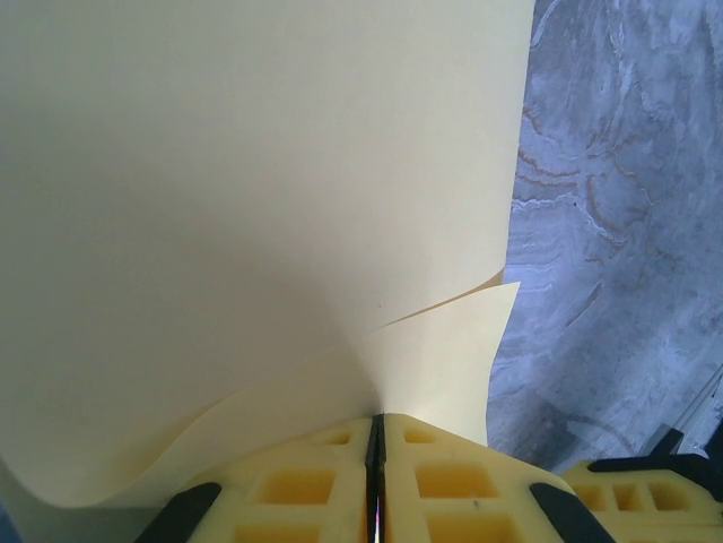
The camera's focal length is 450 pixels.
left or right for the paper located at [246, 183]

left

